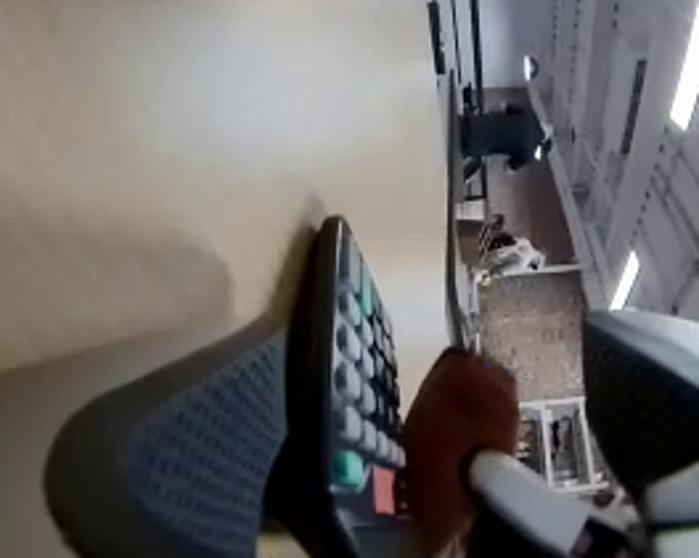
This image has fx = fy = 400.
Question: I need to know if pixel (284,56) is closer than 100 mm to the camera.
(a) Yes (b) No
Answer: (b) No

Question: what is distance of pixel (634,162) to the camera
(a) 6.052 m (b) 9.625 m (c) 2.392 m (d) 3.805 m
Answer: (d) 3.805 m

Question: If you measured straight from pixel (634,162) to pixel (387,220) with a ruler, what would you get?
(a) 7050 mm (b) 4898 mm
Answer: (b) 4898 mm

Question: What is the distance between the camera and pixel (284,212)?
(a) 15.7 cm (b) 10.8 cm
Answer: (a) 15.7 cm

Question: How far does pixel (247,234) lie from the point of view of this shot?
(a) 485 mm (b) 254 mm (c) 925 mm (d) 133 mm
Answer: (d) 133 mm

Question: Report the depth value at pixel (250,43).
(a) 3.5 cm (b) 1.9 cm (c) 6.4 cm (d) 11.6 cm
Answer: (d) 11.6 cm

